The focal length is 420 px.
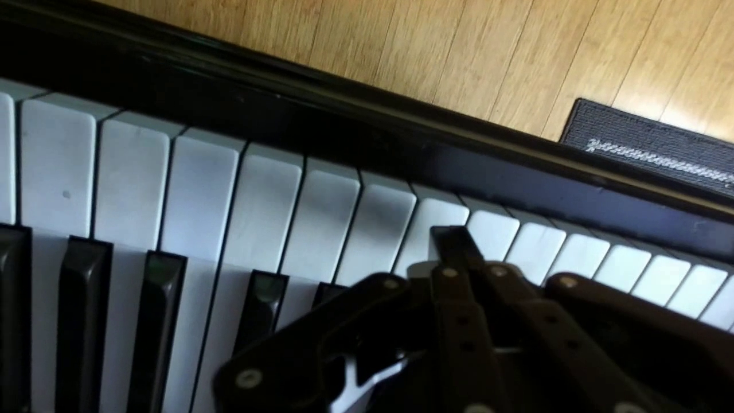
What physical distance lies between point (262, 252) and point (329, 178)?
1.62 inches

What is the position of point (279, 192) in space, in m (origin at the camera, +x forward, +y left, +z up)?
(0.160, 0.034, 0.006)

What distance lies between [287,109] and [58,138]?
78 millimetres

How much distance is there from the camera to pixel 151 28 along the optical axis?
182mm

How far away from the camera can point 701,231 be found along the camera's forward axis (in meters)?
0.214

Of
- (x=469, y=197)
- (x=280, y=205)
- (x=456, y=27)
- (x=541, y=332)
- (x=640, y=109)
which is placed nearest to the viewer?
(x=541, y=332)

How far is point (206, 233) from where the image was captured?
163 mm

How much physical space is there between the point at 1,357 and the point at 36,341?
12 mm

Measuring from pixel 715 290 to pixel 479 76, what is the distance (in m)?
0.767

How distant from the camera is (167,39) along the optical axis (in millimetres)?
176

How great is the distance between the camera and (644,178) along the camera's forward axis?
232mm

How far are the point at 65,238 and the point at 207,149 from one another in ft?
0.212

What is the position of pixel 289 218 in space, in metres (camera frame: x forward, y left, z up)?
(0.165, 0.031, -0.004)

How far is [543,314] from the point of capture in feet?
0.323

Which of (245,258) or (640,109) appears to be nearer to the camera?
(245,258)

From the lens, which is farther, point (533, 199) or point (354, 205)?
point (533, 199)

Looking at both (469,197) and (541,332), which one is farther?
(469,197)

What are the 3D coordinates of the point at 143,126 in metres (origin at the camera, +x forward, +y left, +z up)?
(0.145, 0.078, 0.028)

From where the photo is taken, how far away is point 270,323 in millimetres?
173

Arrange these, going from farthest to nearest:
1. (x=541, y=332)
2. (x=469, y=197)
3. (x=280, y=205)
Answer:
(x=469, y=197) > (x=280, y=205) > (x=541, y=332)

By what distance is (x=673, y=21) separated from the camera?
2.983ft

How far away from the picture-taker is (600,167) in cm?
21.9

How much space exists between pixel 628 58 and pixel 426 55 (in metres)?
0.453
